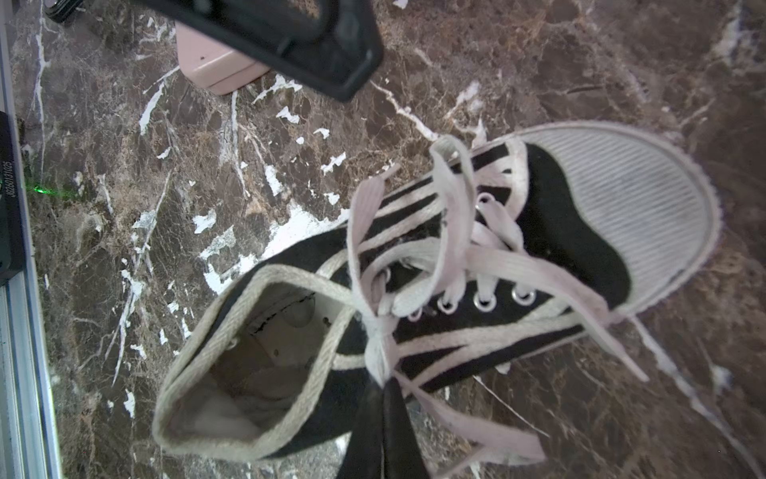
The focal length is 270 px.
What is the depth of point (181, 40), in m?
0.203
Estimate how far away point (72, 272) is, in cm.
25.2
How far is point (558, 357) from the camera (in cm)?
13.7
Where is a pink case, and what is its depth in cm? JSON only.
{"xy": [219, 68], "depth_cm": 19.8}
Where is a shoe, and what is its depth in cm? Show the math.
Location: (554, 228)
Edge pixels: (276, 456), (675, 147)
Size in the image = sqrt((675 - 276)^2 + (456 - 147)^2) = 505 px
Real size: about 19.0 cm
Depth = focal length * real size / size in the image = 270 * 19.0 / 505 = 10.2 cm
